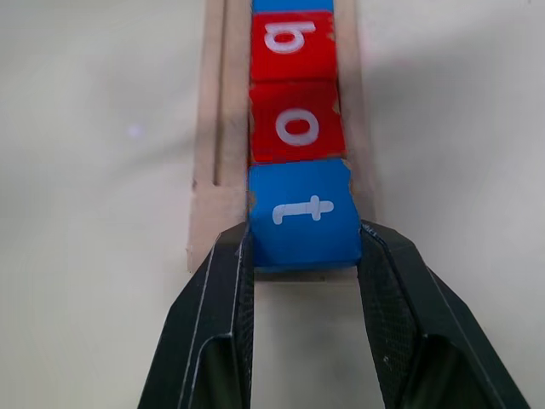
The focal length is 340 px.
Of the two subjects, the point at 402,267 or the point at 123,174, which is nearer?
the point at 402,267

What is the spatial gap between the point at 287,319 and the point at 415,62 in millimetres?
107

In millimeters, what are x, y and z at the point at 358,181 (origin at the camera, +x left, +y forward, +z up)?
(-30, 114, 8)

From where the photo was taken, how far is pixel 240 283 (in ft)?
0.221

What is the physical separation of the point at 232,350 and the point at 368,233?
0.147 feet

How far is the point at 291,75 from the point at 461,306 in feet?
0.300

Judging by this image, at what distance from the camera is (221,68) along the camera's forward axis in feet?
0.418

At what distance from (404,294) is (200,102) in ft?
0.317

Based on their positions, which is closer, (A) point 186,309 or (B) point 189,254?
(A) point 186,309

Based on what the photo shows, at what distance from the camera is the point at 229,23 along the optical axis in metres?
0.132

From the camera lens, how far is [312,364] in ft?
0.278

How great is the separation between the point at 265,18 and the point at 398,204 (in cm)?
8.6

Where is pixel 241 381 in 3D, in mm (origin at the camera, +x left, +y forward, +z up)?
(5, 65, -34)

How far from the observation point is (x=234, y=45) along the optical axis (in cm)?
12.9

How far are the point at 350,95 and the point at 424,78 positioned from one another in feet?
0.099

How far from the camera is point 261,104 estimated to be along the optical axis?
0.117m

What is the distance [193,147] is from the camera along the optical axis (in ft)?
0.392

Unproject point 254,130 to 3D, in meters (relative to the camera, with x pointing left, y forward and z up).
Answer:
(0.005, 0.114, 0.025)

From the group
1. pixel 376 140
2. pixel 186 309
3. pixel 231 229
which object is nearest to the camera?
pixel 186 309

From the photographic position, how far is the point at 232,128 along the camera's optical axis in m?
0.120

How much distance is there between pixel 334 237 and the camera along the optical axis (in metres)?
0.091

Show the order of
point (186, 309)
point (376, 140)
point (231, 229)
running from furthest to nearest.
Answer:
1. point (376, 140)
2. point (231, 229)
3. point (186, 309)

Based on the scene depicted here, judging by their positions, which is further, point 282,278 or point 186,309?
point 282,278
